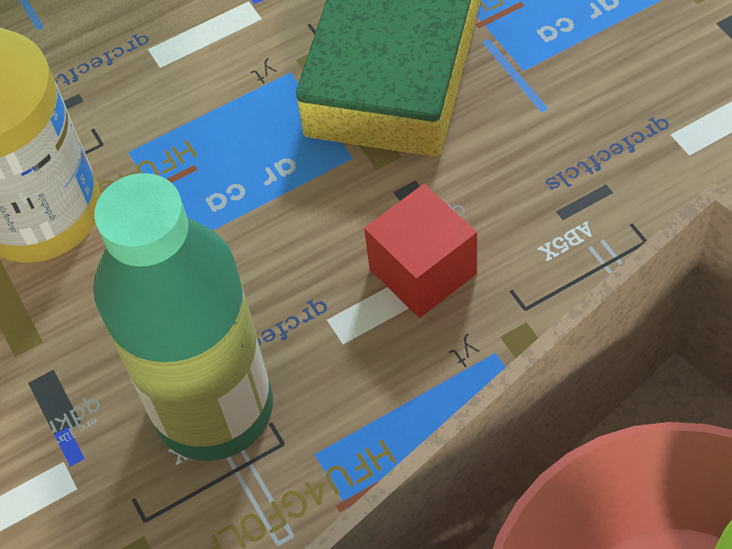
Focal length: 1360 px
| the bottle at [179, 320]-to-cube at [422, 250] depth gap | 10.1 centimeters |
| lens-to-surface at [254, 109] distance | 67.9 centimeters |
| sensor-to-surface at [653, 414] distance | 57.5 centimeters |
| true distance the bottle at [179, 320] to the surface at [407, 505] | 10.5 centimeters |
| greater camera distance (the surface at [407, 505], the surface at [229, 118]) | the surface at [229, 118] |
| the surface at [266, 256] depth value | 63.3 centimeters |
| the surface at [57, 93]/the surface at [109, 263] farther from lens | the surface at [57, 93] |
